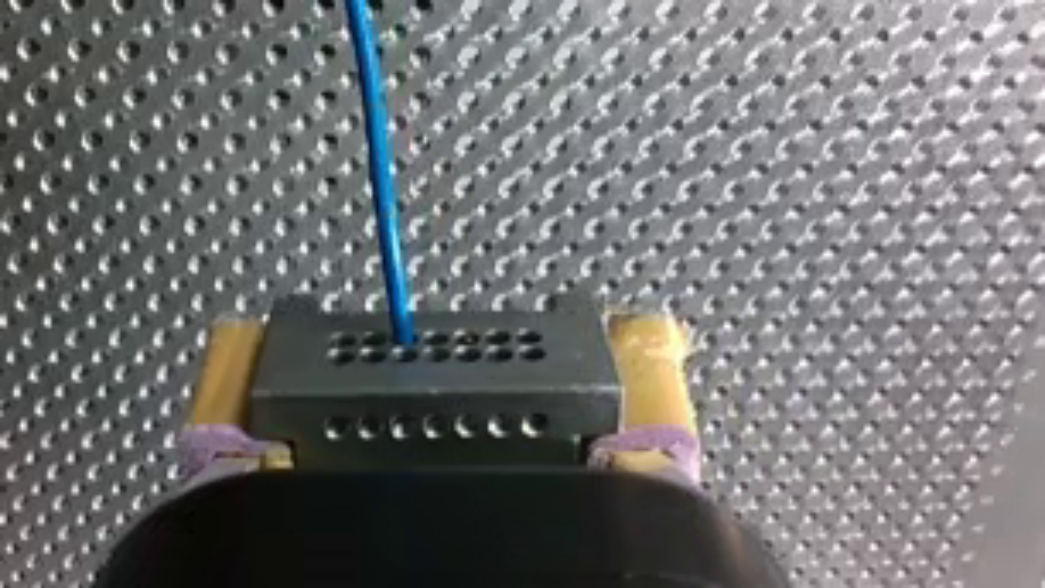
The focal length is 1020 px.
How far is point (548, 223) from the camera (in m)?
0.47
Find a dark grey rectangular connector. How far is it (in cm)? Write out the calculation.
Pixel: (493, 394)
Endpoints: (254, 382), (616, 382)
Size in the image = 616 − 254 = 362 px
Actual size ≈ 4.0 cm
Depth = focal length × actual size ÷ size in the image = 1020 × 4.0 ÷ 362 = 11.3 cm
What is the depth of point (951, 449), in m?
0.53
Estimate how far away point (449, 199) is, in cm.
45.8
